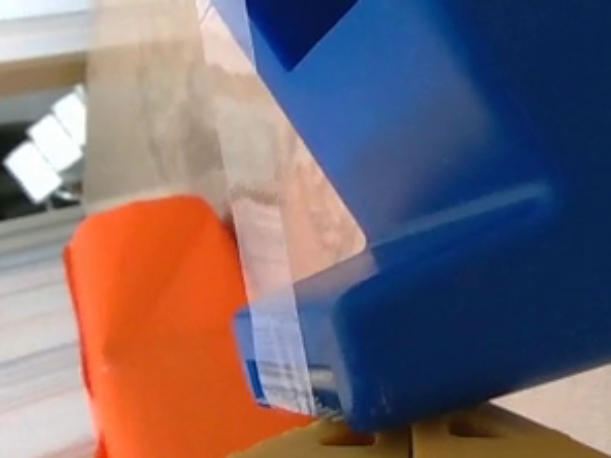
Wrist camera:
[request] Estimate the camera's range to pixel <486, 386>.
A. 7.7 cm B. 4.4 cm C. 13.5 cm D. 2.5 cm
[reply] A. 7.7 cm
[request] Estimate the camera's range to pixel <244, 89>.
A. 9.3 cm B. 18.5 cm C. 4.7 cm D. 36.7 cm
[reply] A. 9.3 cm
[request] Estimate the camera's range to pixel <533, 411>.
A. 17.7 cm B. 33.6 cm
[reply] A. 17.7 cm
